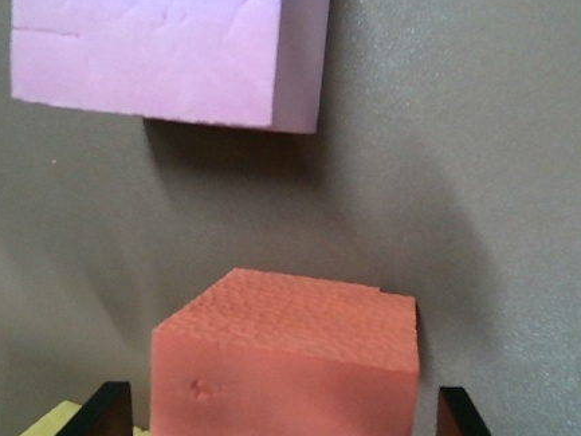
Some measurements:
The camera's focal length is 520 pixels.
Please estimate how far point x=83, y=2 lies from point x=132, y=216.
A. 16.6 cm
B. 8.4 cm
B.
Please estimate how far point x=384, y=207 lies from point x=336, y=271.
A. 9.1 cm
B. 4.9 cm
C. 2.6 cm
C.
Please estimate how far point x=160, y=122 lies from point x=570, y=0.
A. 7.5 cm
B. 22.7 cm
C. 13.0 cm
C.
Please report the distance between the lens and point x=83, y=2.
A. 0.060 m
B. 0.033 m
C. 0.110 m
C.
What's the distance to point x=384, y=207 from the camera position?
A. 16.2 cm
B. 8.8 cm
A.
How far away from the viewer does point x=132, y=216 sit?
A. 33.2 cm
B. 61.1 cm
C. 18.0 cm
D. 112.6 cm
C.
